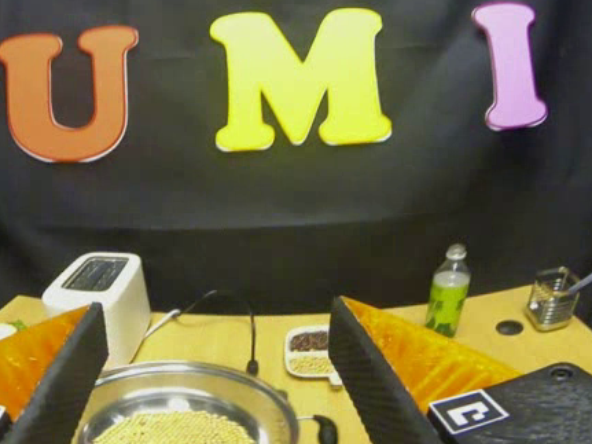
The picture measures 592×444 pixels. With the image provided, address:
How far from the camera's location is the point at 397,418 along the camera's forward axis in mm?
96

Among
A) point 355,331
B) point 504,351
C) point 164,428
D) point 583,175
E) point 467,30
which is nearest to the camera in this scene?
point 355,331

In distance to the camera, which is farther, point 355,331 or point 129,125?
point 129,125

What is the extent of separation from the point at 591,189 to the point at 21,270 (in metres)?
1.288

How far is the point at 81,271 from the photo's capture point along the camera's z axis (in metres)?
0.655

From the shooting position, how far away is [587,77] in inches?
30.67

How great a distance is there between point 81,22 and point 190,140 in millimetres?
346

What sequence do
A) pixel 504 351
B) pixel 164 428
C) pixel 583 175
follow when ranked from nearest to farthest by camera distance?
pixel 164 428
pixel 504 351
pixel 583 175

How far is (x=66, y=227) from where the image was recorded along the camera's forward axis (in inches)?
31.74

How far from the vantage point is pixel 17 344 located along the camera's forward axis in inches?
4.31

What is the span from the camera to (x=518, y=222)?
868 mm

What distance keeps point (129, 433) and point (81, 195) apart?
1.787ft

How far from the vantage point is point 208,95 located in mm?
756

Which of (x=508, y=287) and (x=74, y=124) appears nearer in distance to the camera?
(x=74, y=124)

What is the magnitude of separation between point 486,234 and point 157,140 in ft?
2.319

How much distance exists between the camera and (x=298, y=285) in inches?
34.99

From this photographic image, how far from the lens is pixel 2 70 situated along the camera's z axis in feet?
2.271

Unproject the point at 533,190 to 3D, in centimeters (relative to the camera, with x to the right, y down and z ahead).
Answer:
(51.0, -4.5, 84.7)

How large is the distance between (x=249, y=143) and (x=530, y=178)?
595 mm

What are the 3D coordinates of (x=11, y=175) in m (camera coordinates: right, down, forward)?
(-0.575, -0.081, 0.759)

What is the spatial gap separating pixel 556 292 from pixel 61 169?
942 millimetres

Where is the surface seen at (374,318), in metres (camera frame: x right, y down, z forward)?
(0.027, 0.038, 0.146)
